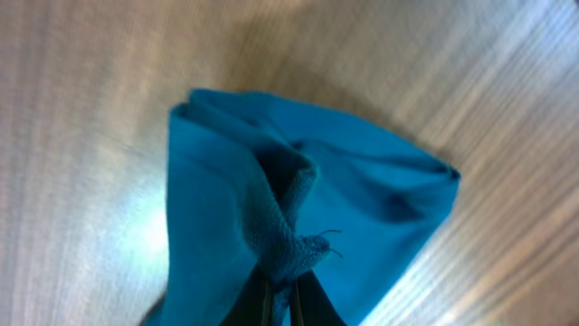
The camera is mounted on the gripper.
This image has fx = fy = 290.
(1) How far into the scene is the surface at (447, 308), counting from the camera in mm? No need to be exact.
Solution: The depth is 260mm.
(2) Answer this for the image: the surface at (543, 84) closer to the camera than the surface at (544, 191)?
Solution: Yep
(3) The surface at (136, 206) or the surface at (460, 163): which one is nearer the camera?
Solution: The surface at (460, 163), by the look of it.
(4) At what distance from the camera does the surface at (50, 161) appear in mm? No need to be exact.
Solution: Roughly 227mm.
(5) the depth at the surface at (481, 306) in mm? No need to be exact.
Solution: Around 257mm.
